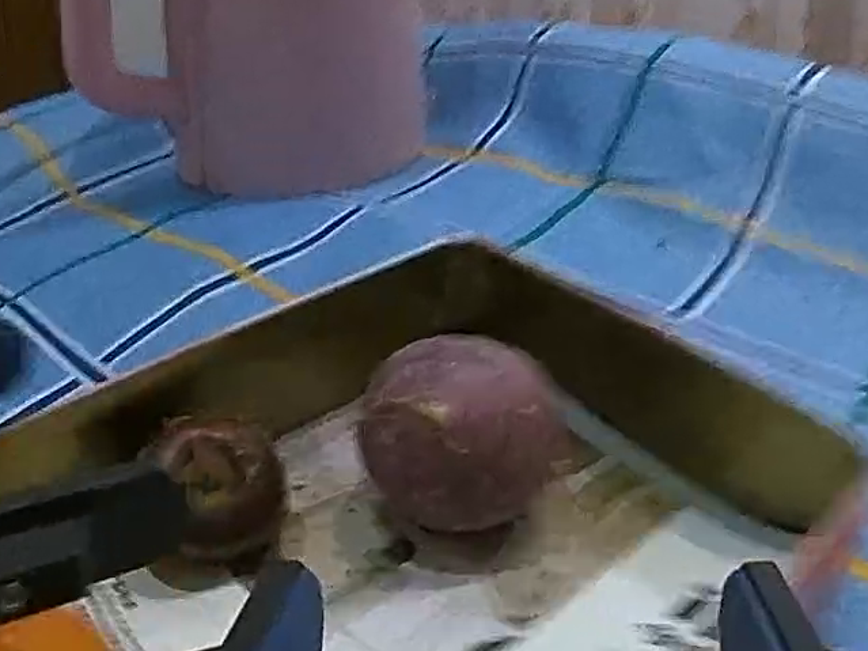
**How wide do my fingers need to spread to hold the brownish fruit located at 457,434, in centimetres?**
4.8 centimetres

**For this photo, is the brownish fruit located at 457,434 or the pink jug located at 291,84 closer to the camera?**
the brownish fruit

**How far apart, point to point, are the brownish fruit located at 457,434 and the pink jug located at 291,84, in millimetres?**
256 millimetres

